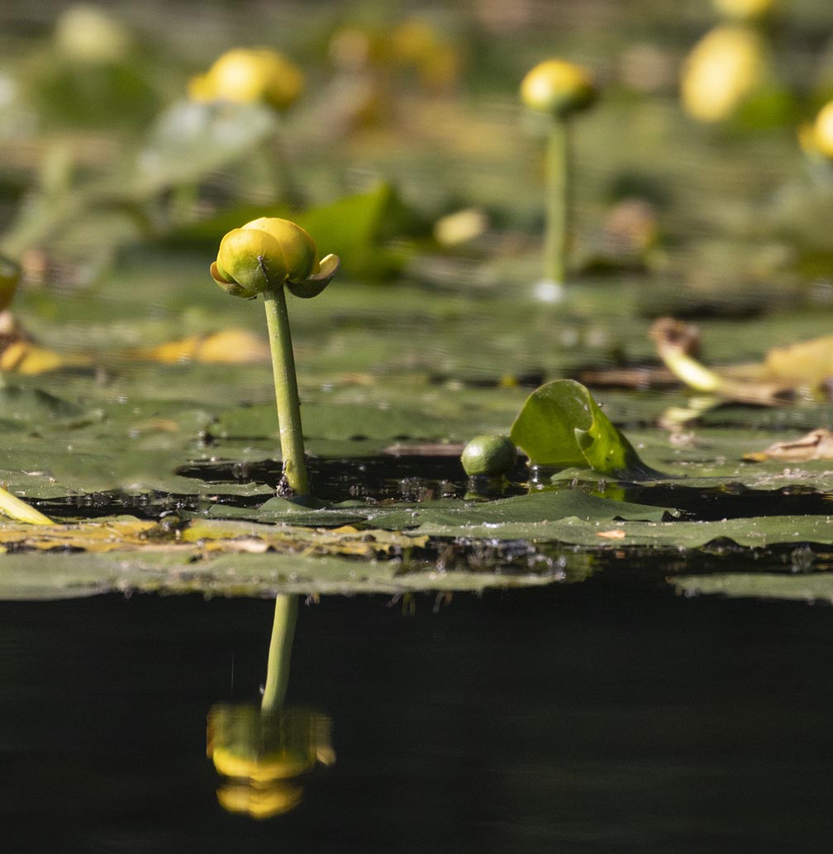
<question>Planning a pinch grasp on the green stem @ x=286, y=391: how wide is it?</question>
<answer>0.7 cm</answer>
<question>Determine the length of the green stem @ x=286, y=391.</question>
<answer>6.6 cm</answer>
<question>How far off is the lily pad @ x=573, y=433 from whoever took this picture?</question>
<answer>83.4 cm</answer>
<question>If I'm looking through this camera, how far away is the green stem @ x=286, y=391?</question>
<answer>77.0 cm</answer>
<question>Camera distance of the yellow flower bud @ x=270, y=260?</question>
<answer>74.4 cm</answer>
